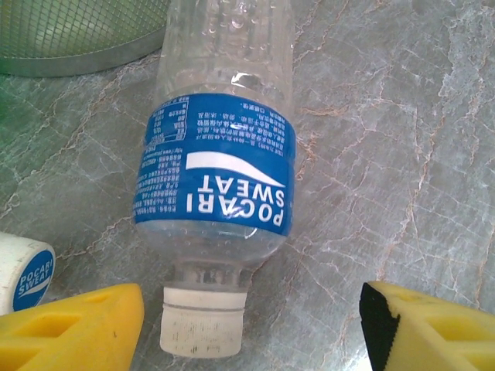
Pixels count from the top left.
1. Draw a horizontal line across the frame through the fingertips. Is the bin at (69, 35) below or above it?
above
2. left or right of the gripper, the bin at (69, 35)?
left
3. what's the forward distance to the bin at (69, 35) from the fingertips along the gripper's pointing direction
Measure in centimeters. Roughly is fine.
~9 cm
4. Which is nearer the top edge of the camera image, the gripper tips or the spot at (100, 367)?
the gripper tips
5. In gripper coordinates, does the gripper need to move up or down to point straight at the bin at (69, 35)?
up
